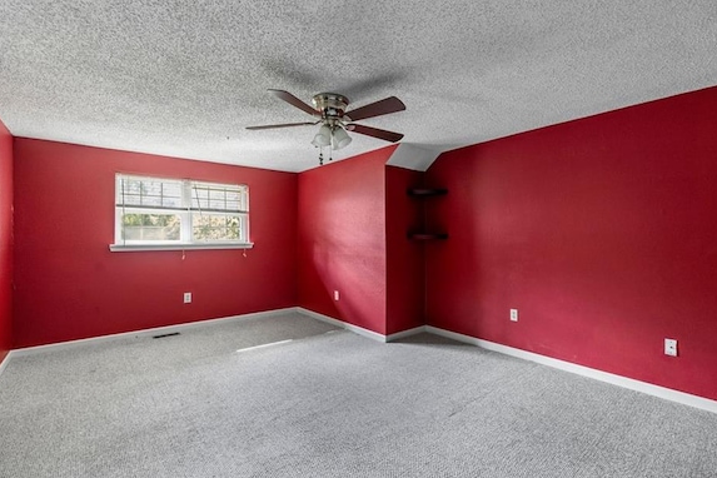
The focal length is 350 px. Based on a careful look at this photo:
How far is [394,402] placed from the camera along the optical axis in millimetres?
2552

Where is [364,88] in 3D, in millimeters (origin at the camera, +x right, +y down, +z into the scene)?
(48, -1032, 2393)

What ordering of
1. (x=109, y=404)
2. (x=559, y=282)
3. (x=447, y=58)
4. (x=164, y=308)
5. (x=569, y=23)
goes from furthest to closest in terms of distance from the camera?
(x=164, y=308) > (x=559, y=282) > (x=109, y=404) > (x=447, y=58) > (x=569, y=23)

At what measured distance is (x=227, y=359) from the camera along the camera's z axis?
11.6 ft

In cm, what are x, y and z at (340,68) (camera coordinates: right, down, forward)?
(-10, -103, 212)

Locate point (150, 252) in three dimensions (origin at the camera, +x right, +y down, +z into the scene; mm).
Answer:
(-2557, 160, 4451)

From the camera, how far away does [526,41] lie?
1.80m

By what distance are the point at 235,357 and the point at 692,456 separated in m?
3.53

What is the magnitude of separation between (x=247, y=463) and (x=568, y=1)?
8.97 feet

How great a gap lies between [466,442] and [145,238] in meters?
4.25

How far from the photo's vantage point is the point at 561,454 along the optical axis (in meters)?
1.91

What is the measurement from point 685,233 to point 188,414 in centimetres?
372

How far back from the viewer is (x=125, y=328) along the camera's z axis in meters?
4.29

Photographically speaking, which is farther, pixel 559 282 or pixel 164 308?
pixel 164 308

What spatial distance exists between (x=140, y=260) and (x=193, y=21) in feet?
11.6

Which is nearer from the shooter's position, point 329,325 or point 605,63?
point 605,63

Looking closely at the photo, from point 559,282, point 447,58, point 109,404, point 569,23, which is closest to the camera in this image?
point 569,23

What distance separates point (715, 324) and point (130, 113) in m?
4.66

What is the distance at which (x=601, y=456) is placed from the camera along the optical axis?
6.19ft

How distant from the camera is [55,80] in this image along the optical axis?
237 centimetres

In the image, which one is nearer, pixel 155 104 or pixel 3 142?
pixel 155 104

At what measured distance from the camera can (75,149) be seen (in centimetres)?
399

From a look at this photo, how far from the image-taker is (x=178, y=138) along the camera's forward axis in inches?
146
